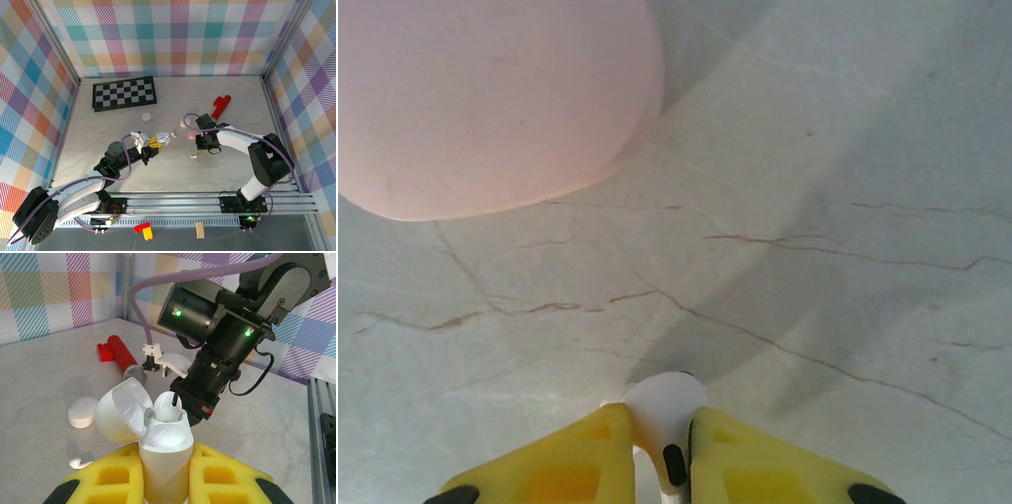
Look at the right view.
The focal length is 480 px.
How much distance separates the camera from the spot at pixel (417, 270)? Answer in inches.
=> 4.1 in
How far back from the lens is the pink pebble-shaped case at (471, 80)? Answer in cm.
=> 6.9 cm
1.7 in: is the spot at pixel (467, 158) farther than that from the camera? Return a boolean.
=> true
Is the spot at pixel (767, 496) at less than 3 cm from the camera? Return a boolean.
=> false
